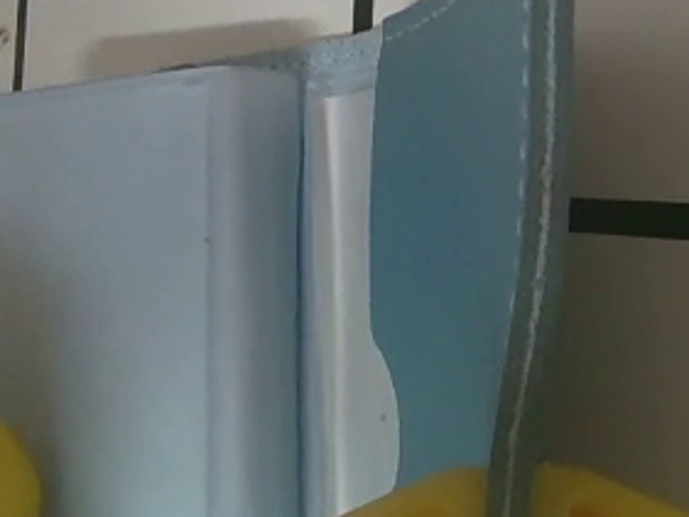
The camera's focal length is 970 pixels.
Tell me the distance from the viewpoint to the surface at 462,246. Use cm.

9.7 cm

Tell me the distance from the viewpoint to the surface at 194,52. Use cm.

16.3 cm

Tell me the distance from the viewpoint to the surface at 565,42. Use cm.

7.3 cm

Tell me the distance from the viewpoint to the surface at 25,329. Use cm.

16.1 cm

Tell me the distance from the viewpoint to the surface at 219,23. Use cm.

15.8 cm

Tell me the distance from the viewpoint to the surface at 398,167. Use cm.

11.8 cm

